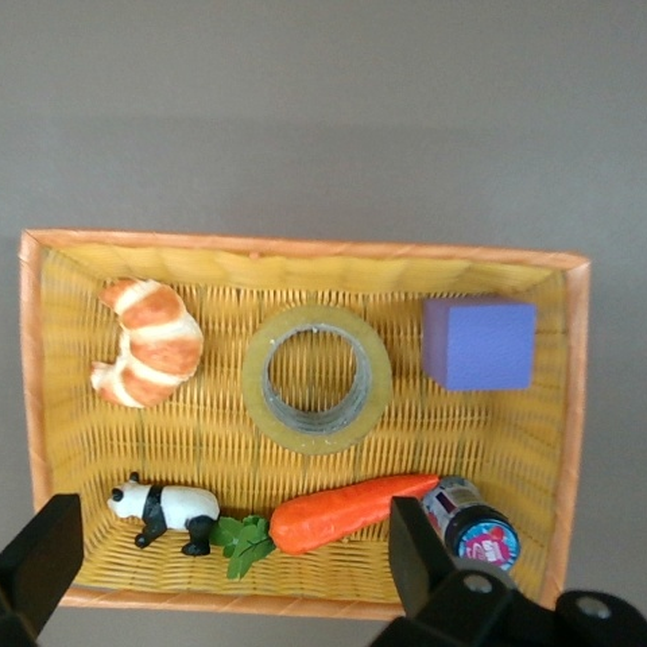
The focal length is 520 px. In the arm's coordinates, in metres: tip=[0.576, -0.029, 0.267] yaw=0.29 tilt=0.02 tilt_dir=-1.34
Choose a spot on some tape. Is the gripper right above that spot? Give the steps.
Tape: at (307, 432)
Going straight down, the gripper lands at: (255, 381)
Offset right in the image: about 0.038 m
Offset up in the image: about -0.041 m
Image right, in the arm's axes = (cos(yaw), sin(yaw)) = (cos(0.29), sin(0.29)) = (0.958, 0.286)
Image up, in the arm's axes = (-sin(yaw), cos(yaw)) = (-0.286, 0.958)
Move = offset right * image right + offset up * image up = 0.038 * (0.958, 0.286) + (-0.041) * (-0.286, 0.958) = (0.048, -0.028) m
Target = tip + move = (0.576, -0.029) + (0.048, -0.028) = (0.624, -0.057) m
Length of the move = sqrt(0.048^2 + (-0.028)^2) = 0.056 m
Lined up (within 0.02 m)? 0.056 >= 0.02, so no
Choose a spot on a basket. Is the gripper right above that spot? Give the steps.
Basket: at (514, 441)
Going straight down, the gripper lands at: (255, 381)
Offset right in the image: about 0.207 m
Offset up in the image: about -0.061 m
Image right, in the arm's axes = (cos(yaw), sin(yaw)) = (cos(0.29), sin(0.29)) = (0.958, 0.286)
Image up, in the arm's axes = (-sin(yaw), cos(yaw)) = (-0.286, 0.958)
Move = offset right * image right + offset up * image up = 0.207 * (0.958, 0.286) + (-0.061) * (-0.286, 0.958) = (0.216, 0.001) m
Target = tip + move = (0.576, -0.029) + (0.216, 0.001) = (0.792, -0.028) m
Length of the move = sqrt(0.216^2 + 0.001^2) = 0.216 m
Lined up (within 0.02 m)? 0.216 >= 0.02, so no
